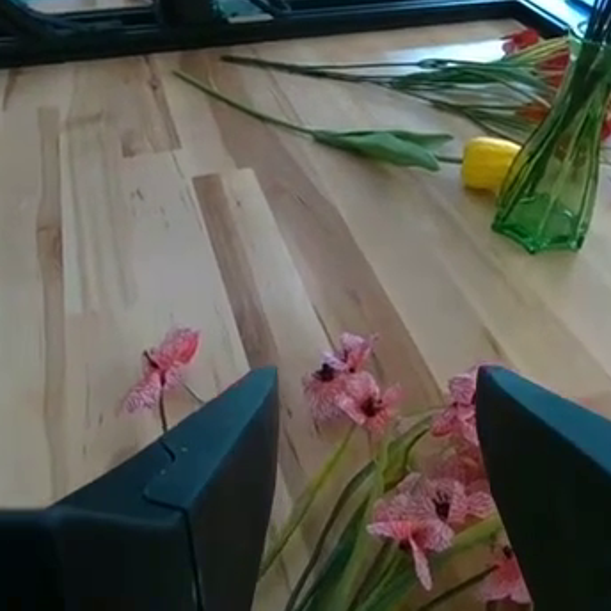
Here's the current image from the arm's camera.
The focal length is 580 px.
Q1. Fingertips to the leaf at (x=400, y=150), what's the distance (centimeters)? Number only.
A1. 34.5

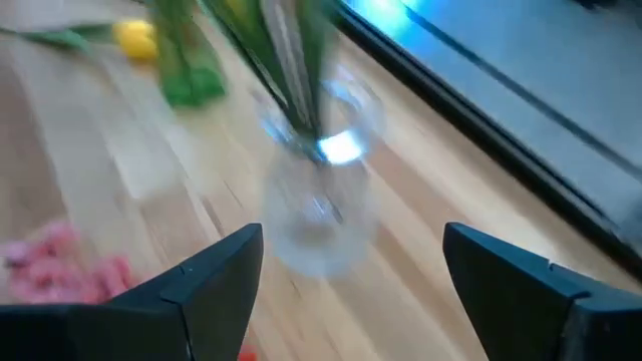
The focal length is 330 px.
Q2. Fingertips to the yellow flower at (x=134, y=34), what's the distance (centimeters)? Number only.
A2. 34.5

